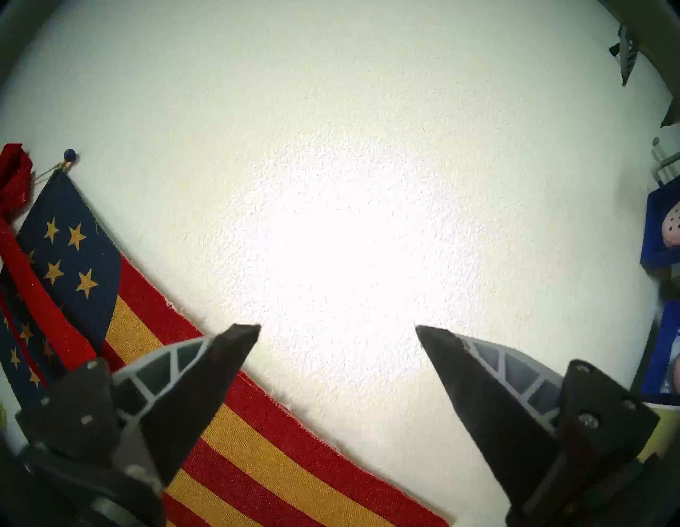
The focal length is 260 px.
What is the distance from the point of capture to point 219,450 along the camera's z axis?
0.25 metres

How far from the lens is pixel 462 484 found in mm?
266

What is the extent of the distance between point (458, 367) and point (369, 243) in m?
0.22

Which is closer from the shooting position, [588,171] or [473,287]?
[473,287]

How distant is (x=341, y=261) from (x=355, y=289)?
0.04 m

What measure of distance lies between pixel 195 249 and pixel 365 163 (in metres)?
0.23

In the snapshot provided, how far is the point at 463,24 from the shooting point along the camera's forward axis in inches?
14.64

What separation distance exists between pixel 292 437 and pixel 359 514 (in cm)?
12.8

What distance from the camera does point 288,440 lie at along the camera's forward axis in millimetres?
252

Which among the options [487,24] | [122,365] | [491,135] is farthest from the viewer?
[487,24]

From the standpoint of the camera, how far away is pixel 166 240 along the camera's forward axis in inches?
11.20

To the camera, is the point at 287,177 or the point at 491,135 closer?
the point at 287,177

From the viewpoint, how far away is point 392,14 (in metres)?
0.36

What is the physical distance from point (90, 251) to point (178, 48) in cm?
32.9

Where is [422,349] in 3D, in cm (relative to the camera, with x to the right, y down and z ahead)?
(9.6, 10.0, 28.9)

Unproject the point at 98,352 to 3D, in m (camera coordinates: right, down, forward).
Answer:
(-0.277, 0.104, 0.248)

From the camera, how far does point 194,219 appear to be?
11.45 inches

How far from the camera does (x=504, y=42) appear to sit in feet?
1.23

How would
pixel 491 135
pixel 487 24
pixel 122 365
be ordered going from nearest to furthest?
pixel 122 365 → pixel 491 135 → pixel 487 24

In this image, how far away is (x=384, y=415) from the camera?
10.80 inches

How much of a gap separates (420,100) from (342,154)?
143mm

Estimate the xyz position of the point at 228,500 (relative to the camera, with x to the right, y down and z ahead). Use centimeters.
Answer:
(-12.3, 26.5, 23.6)

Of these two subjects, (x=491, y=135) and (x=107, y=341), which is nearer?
(x=107, y=341)
